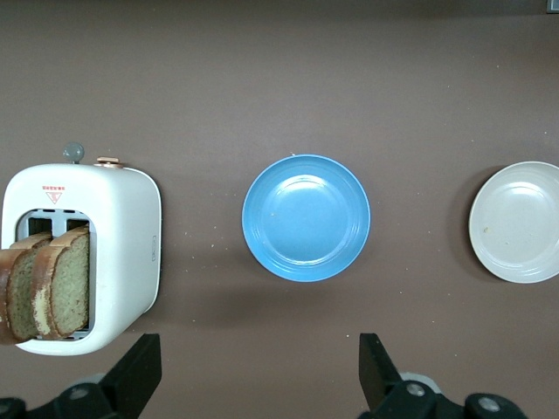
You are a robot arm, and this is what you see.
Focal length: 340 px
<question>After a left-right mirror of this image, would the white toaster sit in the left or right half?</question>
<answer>Right</answer>
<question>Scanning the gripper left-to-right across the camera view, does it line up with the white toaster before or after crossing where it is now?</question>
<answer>Before</answer>
